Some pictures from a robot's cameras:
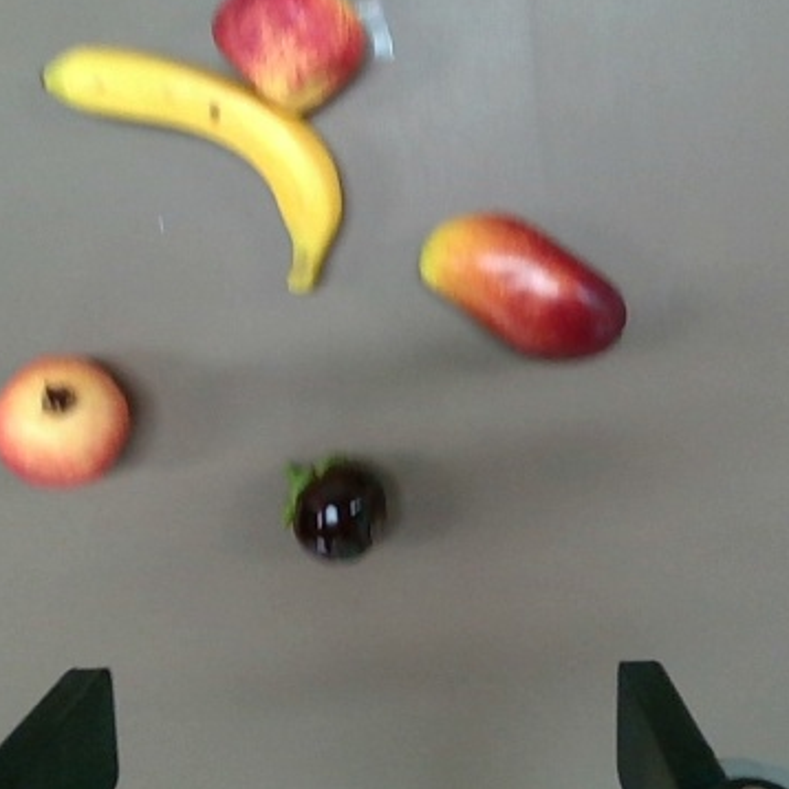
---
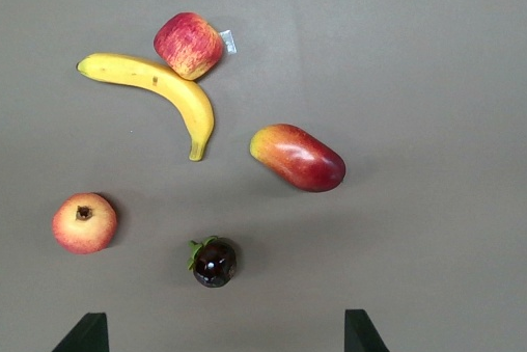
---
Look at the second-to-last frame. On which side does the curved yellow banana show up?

left

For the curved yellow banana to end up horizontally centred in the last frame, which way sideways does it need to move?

right

